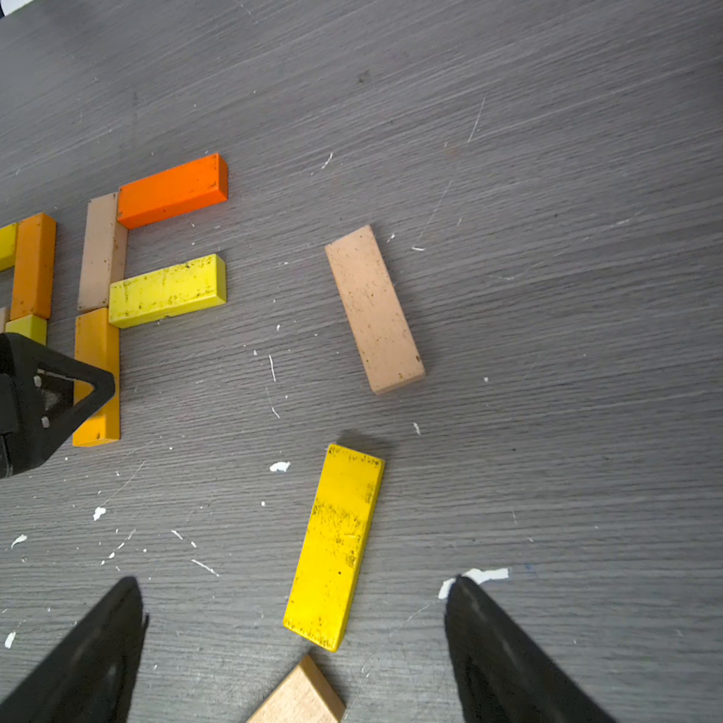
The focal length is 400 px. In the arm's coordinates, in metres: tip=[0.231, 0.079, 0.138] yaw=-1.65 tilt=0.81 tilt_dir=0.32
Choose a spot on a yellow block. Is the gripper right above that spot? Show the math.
Yellow block: pixel (337, 544)
Where the gripper would land: (399, 534)
Offset right in the picture ≈ -0.030 m
Offset up in the picture ≈ -0.005 m
Picture right, in the arm's axes = (cos(yaw), sin(yaw)) = (cos(-1.65), sin(-1.65)) = (-0.079, -0.997)
Picture up, in the arm's axes = (-sin(yaw), cos(yaw)) = (0.997, -0.079)
Move = offset right * picture right + offset up * picture up = -0.030 * (-0.079, -0.997) + (-0.005) * (0.997, -0.079) = (-0.003, 0.030) m
New position = tip + move = (0.231, 0.079) + (-0.003, 0.030) = (0.228, 0.109) m
Distance to move = sqrt((-0.003)^2 + 0.030^2) = 0.030 m
Lined up (within 0.02 m)? 0.030 >= 0.02, so no
